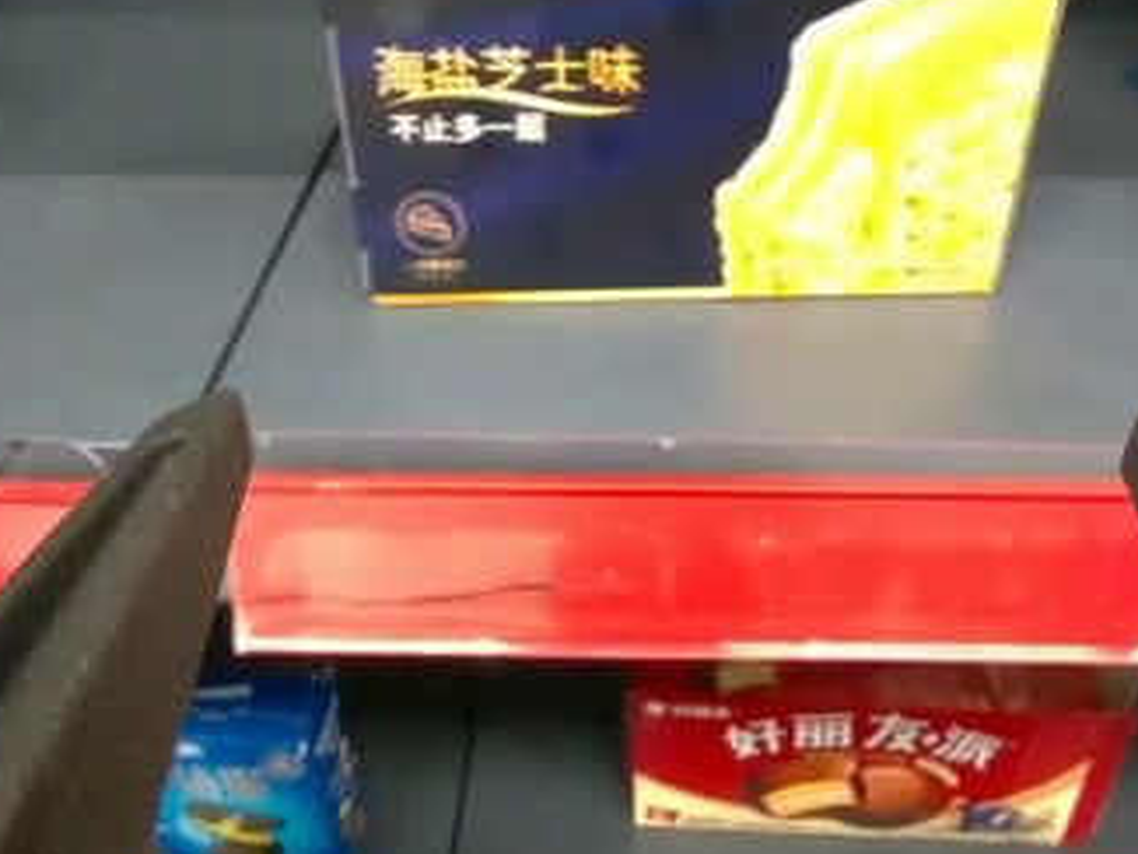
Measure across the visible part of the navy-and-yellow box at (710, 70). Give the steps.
True size ≈ 18.7 cm
Edge pixels: (334, 70), (1045, 70)
Apparent size = 1045 - 334 = 711 px
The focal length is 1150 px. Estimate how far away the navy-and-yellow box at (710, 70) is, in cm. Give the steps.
Distance from the camera = focal length * true size / apparent size = 1150 * 18.7 / 711 = 30.2 cm
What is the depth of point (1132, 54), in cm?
49.4
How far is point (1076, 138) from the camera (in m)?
0.427
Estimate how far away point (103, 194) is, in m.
0.354
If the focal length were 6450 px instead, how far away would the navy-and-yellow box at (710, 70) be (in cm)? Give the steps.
Distance from the camera = focal length * true size / apparent size = 6450 * 18.7 / 711 = 169.6 cm
